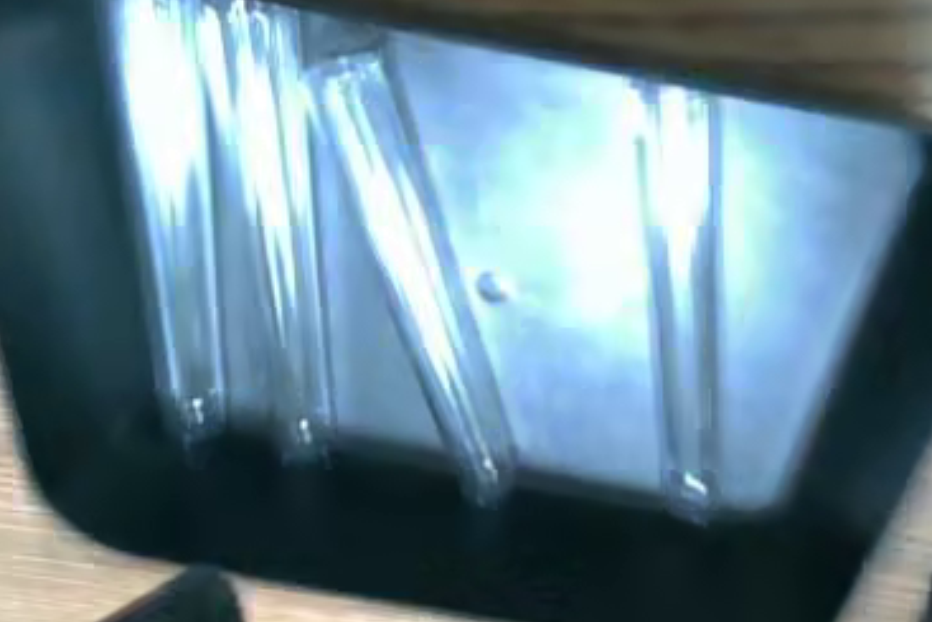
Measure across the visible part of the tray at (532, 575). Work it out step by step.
Actual size: about 12.7 cm
Opposite edges: (374, 597), (491, 35)
Size in pixels = sqrt((491 - 374)^2 + (597 - 35)^2) = 574 px
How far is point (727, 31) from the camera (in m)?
0.16
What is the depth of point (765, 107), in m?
0.17
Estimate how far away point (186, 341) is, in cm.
20.4
